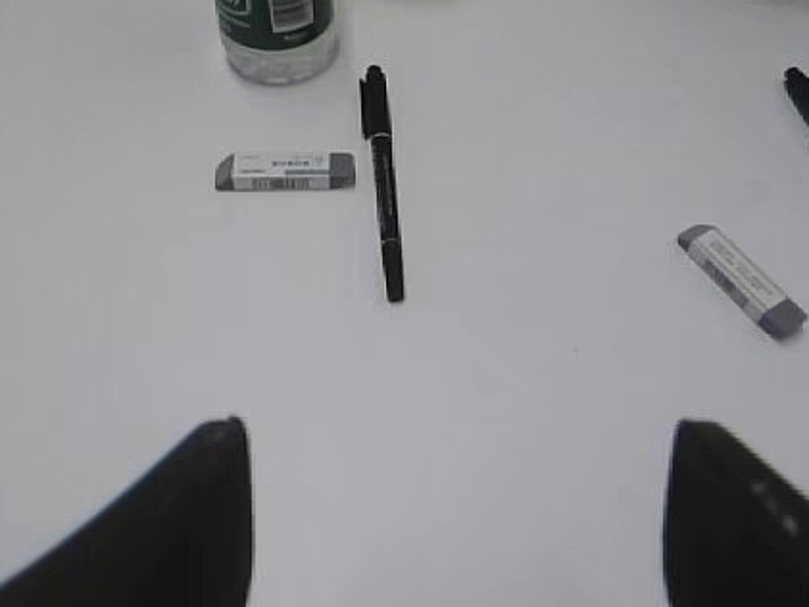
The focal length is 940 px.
From the jaws, how far left or right is the pen? Tell me briefly. -> Close to 28 millimetres left.
Where does the eraser sit laterally compared with the fingertips? Tell me briefly. -> 76 millimetres left, approximately.
Tell me whether the jaws would still fall short of the pen once pushed 400 millimetres along their axis. -> No.
How far must the jaws travel forward to reach the level of the eraser? Tell me briefly. -> Still 323 millimetres.
